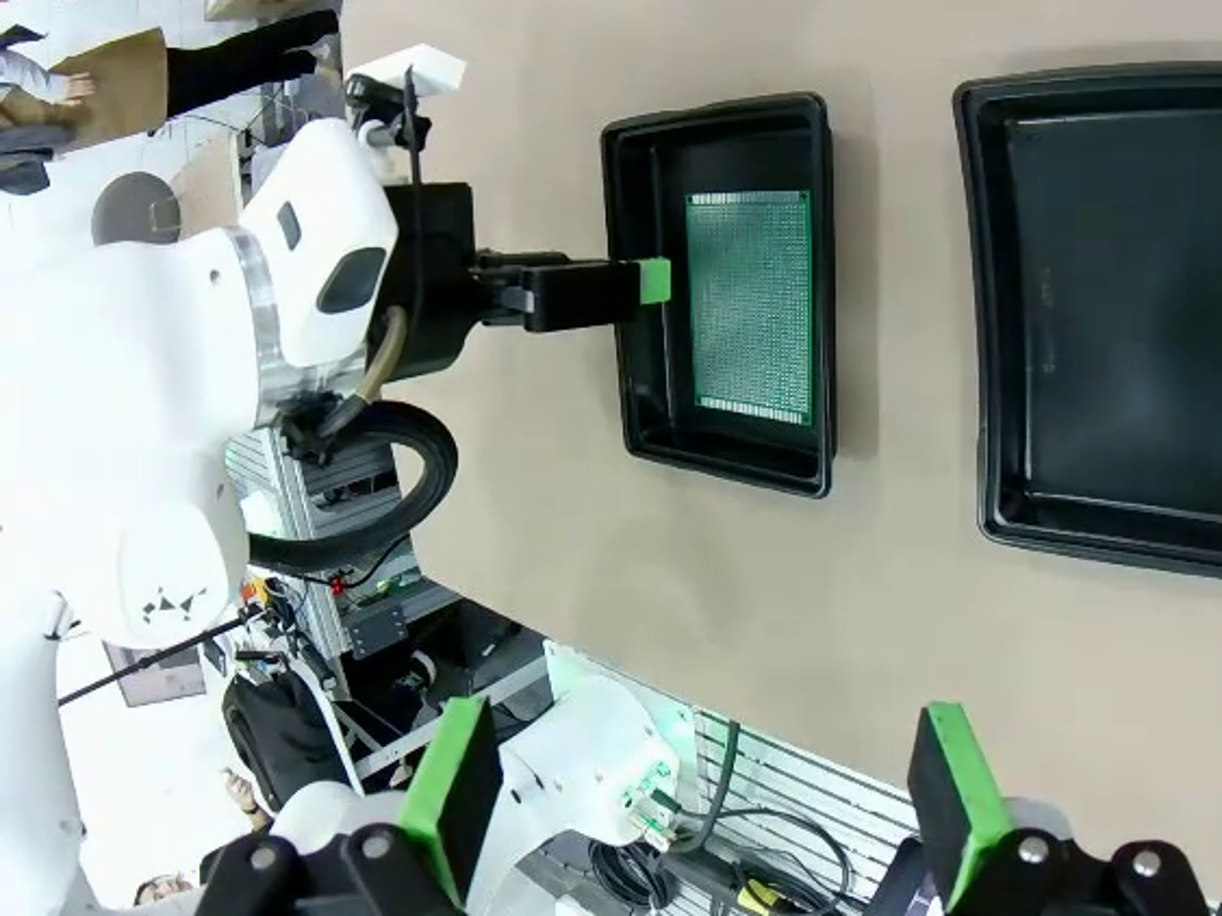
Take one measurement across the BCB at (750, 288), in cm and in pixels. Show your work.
Actual size ≈ 12.0 cm
Endpoints: (747, 191), (754, 415)
Apparent size = √((754 - 747)² + (415 - 191)²) = 224 px
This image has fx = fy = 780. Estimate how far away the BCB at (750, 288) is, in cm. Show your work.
Distance from the camera = focal length × actual size / apparent size = 780 × 12.0 / 224 = 41.8 cm
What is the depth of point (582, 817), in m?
0.75
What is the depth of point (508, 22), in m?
0.45
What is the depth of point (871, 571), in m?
0.40
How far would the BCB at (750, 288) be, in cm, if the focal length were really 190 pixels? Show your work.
Distance from the camera = focal length × actual size / apparent size = 190 × 12.0 / 224 = 10.2 cm
